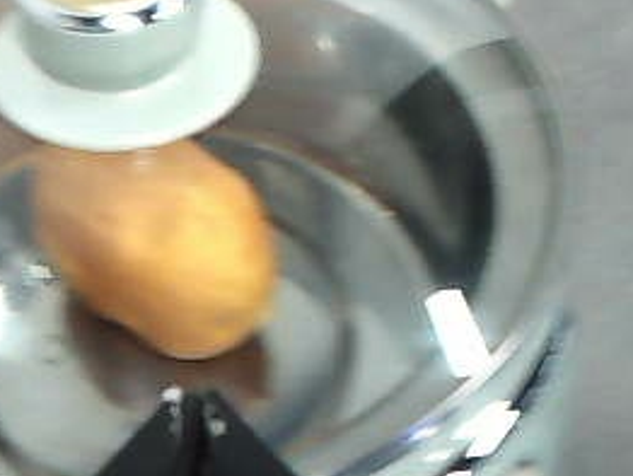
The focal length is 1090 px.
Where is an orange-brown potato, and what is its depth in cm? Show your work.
Location: (155, 247)
Endpoints: (49, 258), (276, 246)
Apparent size = √((276 - 49)² + (258 - 246)²) = 227 px
Real size ≈ 7.3 cm
Distance = focal length × real size / apparent size = 1090 × 7.3 / 227 = 35.1 cm
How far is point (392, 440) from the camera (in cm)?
24.4
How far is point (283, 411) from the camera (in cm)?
37.8
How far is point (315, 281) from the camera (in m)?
0.401
